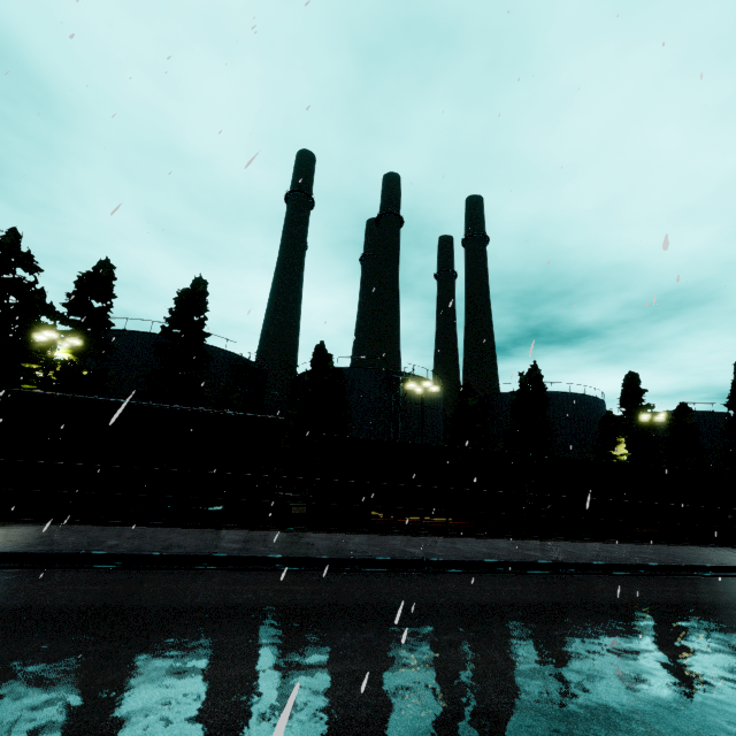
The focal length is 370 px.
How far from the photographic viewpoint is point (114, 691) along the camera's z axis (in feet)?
12.7

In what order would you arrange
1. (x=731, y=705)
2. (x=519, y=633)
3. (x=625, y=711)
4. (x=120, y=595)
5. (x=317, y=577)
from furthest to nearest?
(x=317, y=577)
(x=120, y=595)
(x=519, y=633)
(x=731, y=705)
(x=625, y=711)

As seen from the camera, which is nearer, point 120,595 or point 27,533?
point 120,595

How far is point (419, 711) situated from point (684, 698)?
11.1 ft

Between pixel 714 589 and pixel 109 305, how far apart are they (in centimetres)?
3361

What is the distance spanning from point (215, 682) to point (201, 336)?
27.2 meters

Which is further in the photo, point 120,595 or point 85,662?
point 120,595

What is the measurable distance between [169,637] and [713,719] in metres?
6.74

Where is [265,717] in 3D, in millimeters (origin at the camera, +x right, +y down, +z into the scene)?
(-1009, 3423, 3609)

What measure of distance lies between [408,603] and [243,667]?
13.1ft

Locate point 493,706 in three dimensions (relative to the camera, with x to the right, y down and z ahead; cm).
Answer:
(138, 372, 404)

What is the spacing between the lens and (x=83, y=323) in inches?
951

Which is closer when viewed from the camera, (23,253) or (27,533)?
(27,533)

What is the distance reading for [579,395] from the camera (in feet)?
138

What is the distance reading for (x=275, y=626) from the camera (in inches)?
232

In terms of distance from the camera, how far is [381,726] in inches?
141

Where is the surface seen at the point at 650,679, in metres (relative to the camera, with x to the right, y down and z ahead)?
(3.78, 4.16, 4.92)

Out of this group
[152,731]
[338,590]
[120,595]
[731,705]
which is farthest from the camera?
[338,590]

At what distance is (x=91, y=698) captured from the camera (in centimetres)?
372

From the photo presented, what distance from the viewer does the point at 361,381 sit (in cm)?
3697

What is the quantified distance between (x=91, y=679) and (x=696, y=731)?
6480 mm

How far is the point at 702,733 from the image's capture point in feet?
12.5

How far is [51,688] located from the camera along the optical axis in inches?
152
